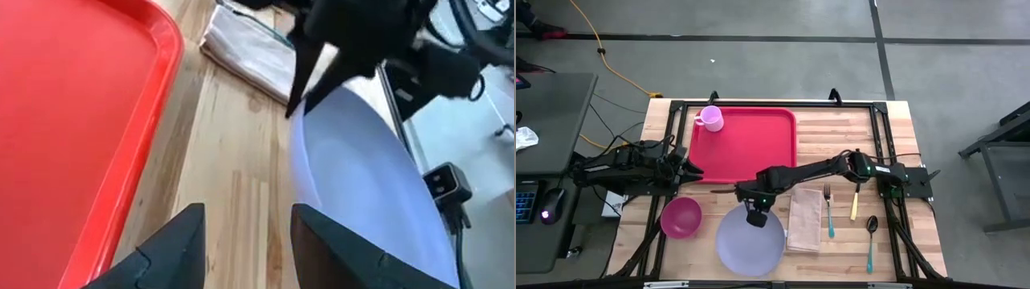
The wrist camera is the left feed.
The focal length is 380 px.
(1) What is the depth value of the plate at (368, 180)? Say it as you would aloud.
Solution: forty-one centimetres
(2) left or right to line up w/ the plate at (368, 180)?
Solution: right
